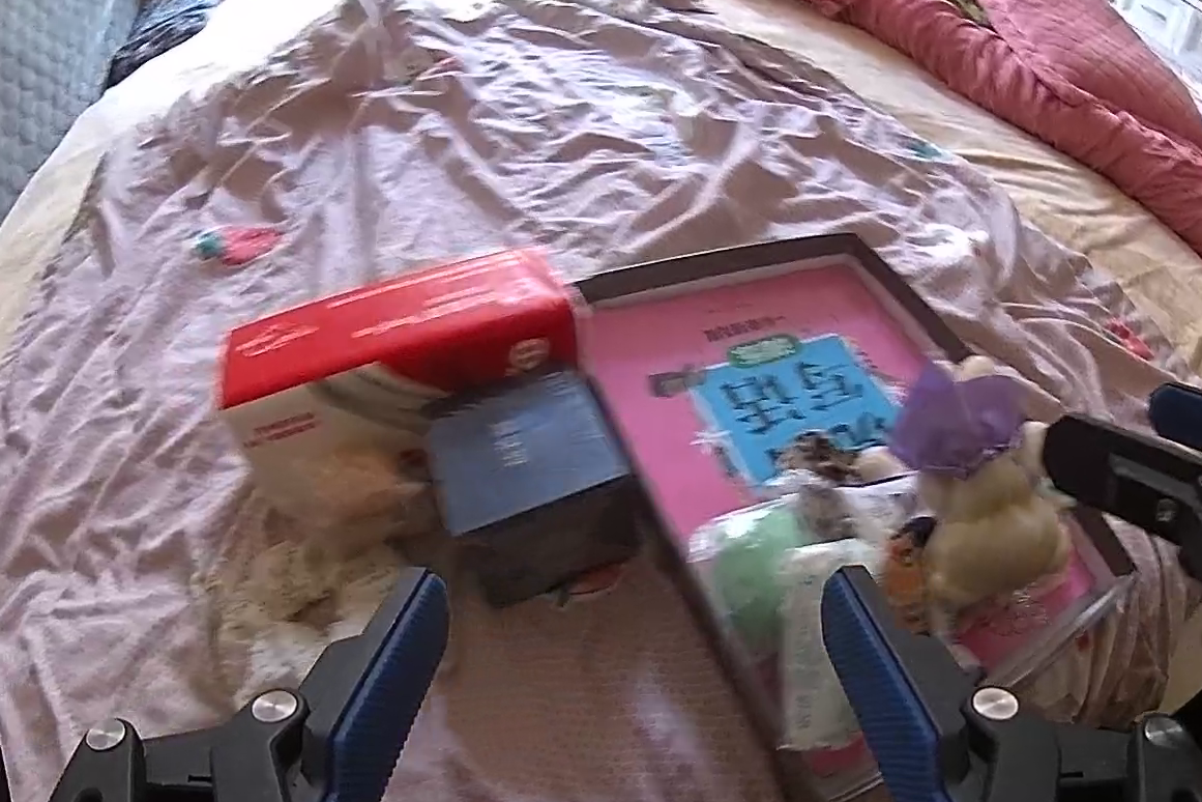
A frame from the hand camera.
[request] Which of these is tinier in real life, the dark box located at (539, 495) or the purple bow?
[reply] purple bow
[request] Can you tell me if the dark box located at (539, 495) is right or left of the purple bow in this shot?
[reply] left
